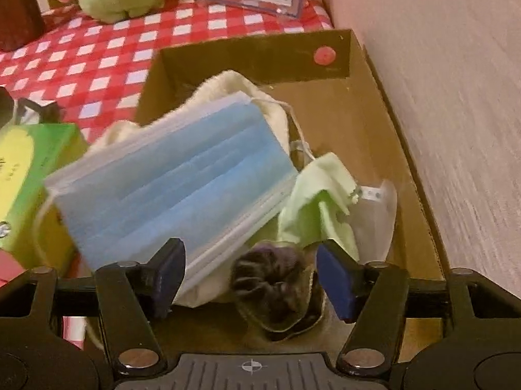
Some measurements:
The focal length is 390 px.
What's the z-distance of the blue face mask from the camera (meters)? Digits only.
0.239
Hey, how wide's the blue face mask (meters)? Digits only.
0.092
